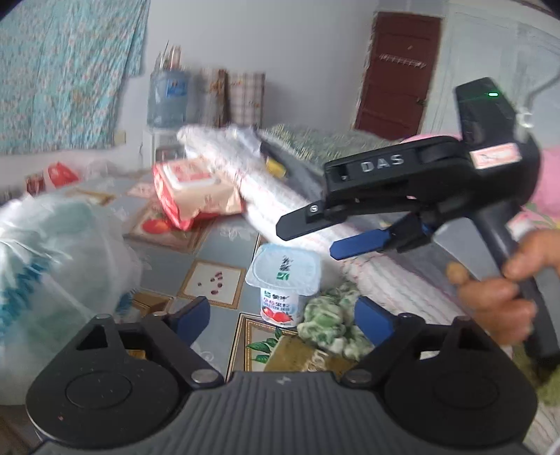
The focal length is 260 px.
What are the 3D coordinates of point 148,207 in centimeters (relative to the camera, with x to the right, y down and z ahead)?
(-22.8, -3.9, 39.2)

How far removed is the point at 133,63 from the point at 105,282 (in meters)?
1.628

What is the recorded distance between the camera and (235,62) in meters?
1.540

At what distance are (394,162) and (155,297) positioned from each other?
0.246 meters

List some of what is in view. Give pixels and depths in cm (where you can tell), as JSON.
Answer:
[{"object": "green-and-white crumpled cloth", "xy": [333, 326], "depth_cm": 20.8}, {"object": "patterned table", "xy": [224, 242], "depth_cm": 34.3}, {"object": "yogurt cup", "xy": [284, 280], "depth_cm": 21.6}, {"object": "bulging clear plastic bag", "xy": [60, 266]}, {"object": "white folded towel", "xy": [252, 182], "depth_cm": 38.4}, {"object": "pink-and-red wipes packet", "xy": [196, 189], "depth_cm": 36.0}]

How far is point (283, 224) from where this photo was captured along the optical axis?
0.582 ft

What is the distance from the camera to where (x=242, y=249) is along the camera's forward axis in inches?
13.22

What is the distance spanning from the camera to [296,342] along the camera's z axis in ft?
0.689

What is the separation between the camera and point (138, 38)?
1073mm

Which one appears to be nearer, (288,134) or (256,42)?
(288,134)

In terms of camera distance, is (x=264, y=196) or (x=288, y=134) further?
(x=288, y=134)

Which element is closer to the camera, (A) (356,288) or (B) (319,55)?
(A) (356,288)

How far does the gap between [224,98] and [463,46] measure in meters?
2.154

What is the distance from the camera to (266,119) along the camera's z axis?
1.935 m

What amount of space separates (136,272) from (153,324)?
0.196 meters

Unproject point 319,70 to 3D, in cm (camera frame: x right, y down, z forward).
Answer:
(29.5, -140.6, 198.8)

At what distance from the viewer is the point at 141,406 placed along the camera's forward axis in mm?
42

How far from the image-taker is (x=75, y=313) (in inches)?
5.60
